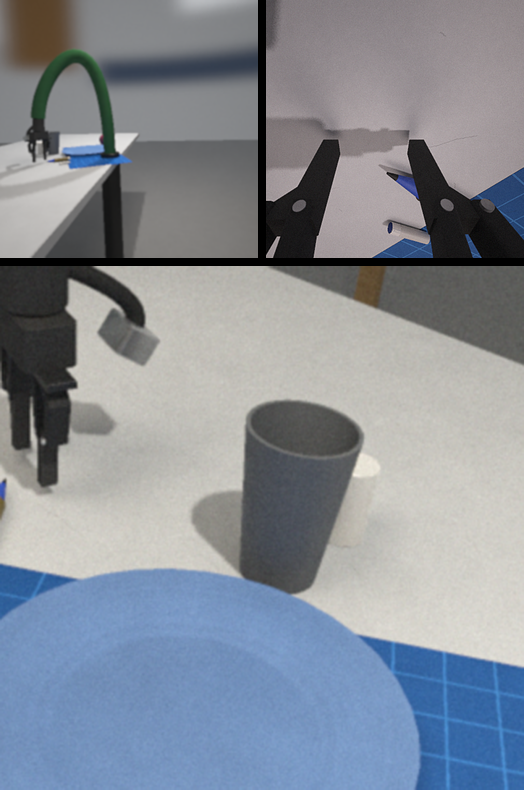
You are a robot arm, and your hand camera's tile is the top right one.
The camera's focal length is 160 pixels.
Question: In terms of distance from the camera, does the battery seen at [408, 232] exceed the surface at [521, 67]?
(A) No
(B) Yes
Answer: (B) Yes

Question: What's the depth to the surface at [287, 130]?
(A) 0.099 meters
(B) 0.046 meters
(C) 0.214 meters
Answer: (A) 0.099 meters

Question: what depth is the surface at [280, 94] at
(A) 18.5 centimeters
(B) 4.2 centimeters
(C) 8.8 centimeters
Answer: (C) 8.8 centimeters

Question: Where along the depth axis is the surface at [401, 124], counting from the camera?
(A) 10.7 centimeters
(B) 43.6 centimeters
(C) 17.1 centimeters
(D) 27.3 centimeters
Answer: (A) 10.7 centimeters

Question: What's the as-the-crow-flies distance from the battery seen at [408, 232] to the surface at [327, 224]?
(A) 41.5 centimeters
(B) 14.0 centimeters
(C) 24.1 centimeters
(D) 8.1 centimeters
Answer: (D) 8.1 centimeters

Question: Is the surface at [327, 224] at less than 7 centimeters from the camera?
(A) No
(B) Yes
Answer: (A) No

